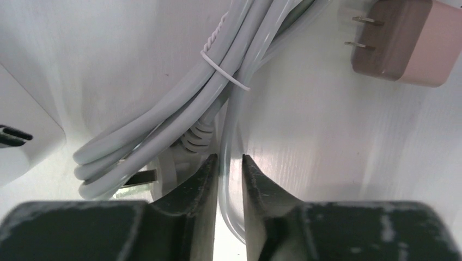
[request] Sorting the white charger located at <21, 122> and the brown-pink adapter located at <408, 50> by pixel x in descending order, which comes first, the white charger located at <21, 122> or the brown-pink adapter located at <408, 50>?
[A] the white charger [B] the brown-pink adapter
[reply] [B] the brown-pink adapter
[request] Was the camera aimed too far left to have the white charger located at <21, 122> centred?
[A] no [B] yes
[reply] [A] no
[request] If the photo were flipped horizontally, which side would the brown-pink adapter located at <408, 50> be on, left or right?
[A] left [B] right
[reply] [A] left
